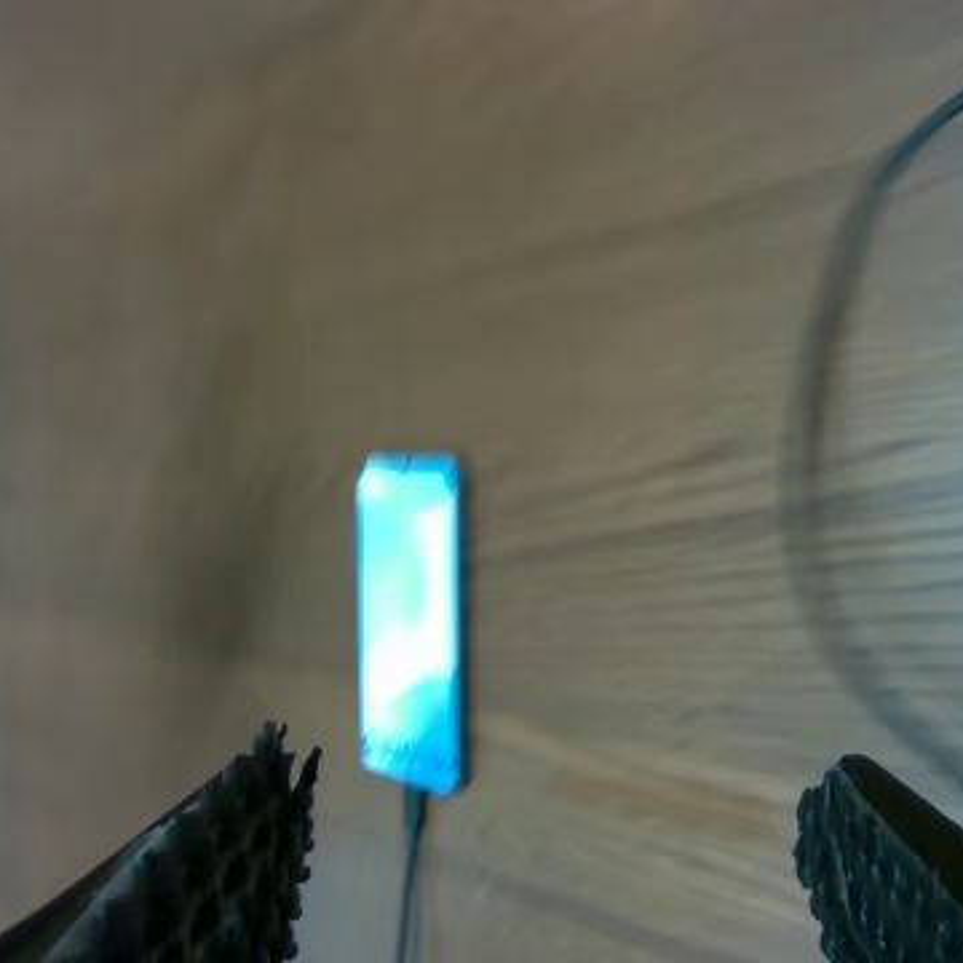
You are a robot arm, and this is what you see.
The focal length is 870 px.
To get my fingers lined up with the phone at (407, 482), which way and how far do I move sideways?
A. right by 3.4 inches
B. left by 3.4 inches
B
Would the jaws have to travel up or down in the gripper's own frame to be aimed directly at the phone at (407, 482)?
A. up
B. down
B
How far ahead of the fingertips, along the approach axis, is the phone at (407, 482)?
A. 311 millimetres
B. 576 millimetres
A
